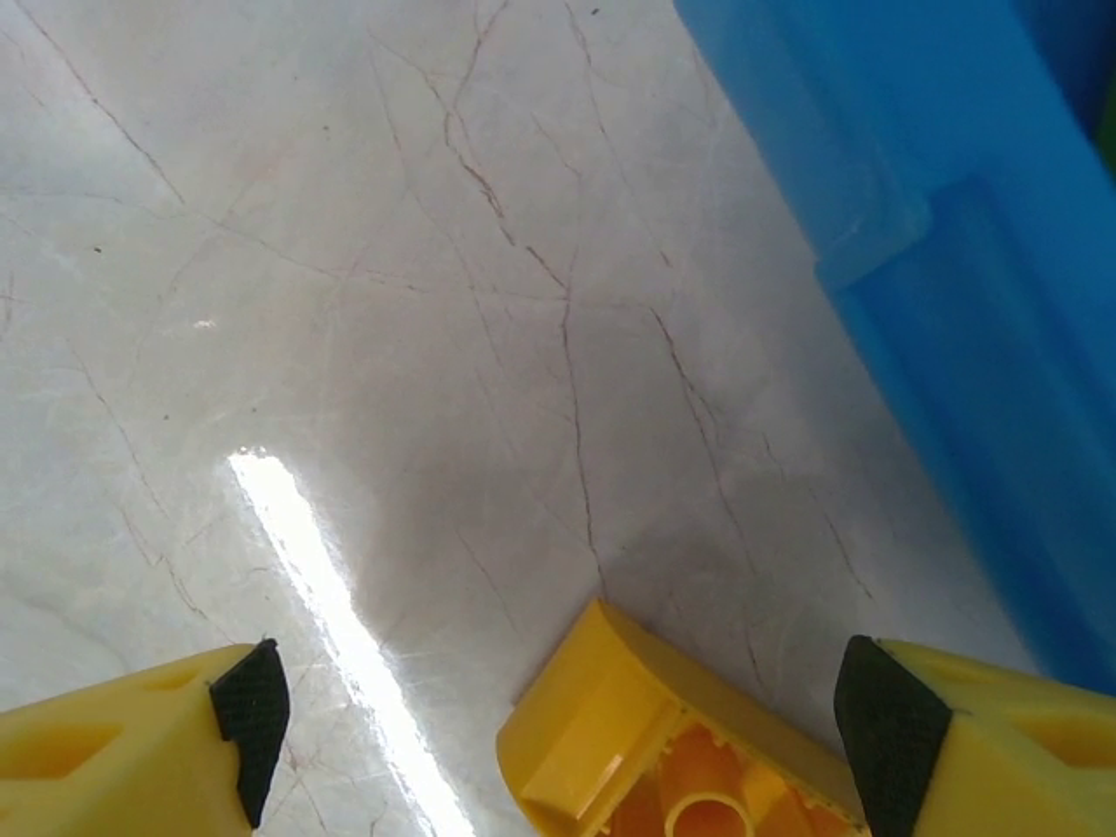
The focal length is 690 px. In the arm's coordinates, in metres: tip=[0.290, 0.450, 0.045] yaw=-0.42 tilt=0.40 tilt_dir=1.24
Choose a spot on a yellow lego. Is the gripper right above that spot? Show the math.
Yellow lego: at (637, 759)
Spot straight below the gripper: (565, 614)
Error right in the picture ≈ 0.012 m
Error up in the picture ≈ -0.017 m
Picture right, in the arm's axes = (cos(yaw), sin(yaw)) = (cos(-0.42), sin(-0.42)) = (0.913, -0.408)
Picture up, in the arm's axes = (-sin(yaw), cos(yaw)) = (0.408, 0.913)
Move = error right · picture right + error up · picture up = 0.012 · (0.913, -0.408) + (-0.017) · (0.408, 0.913) = (0.004, -0.020) m
Target = tip + move = (0.290, 0.450) + (0.004, -0.020) = (0.294, 0.430) m
Length of the move = √(0.004² + (-0.020)²) = 0.02040 m
Lined up (within 0.02 m)? 0.02040 ≥ 0.02, so no
